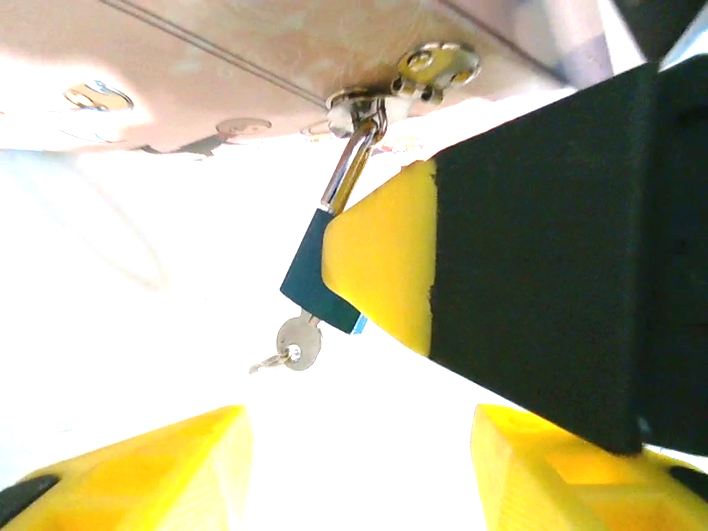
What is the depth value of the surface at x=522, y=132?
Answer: 6.4 centimeters.
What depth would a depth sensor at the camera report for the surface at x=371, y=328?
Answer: 17.2 centimeters.
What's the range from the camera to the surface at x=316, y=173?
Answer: 16.5 centimeters.
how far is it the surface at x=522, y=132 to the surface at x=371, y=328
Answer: 11.8 centimeters.
